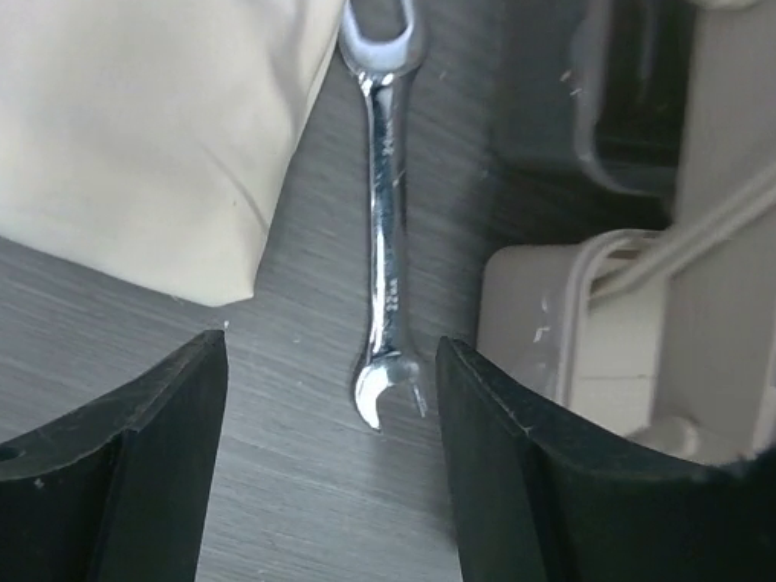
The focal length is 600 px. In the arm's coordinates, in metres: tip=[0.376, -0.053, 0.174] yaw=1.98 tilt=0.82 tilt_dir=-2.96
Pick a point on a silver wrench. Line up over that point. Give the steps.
Silver wrench: pixel (384, 69)
Where the gripper would land: (257, 284)
Offset right in the image ≈ 0.061 m
Offset up in the image ≈ 0.108 m
Image right, in the arm's axes = (cos(yaw), sin(yaw)) = (cos(1.98), sin(1.98)) = (-0.398, 0.917)
Image up, in the arm's axes = (-sin(yaw), cos(yaw)) = (-0.917, -0.398)
Move = offset right · image right + offset up · image up = 0.061 · (-0.398, 0.917) + 0.108 · (-0.917, -0.398) = (-0.123, 0.013) m
New position = tip + move = (0.376, -0.053) + (-0.123, 0.013) = (0.253, -0.040) m
Length of the move = √((-0.123)² + 0.013²) = 0.124 m
Lined up before moving (within 0.02 m)? 0.124 ≥ 0.02, so no
